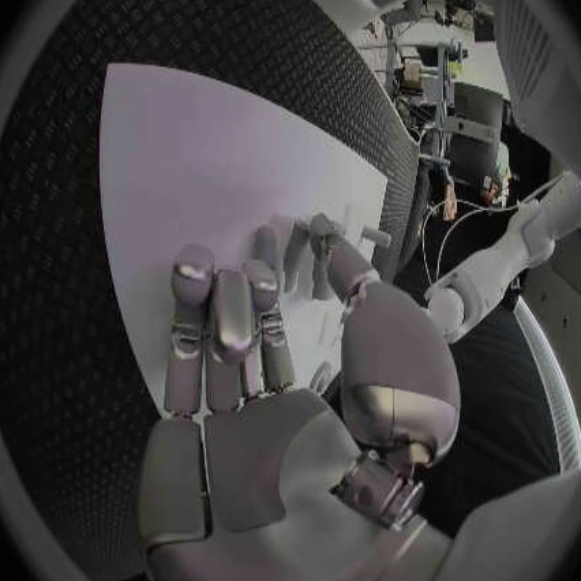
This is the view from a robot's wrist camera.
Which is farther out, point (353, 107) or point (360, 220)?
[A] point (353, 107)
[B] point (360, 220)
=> [B]
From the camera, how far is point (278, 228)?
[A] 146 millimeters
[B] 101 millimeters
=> [A]
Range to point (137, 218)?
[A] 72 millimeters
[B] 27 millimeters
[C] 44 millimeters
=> [A]
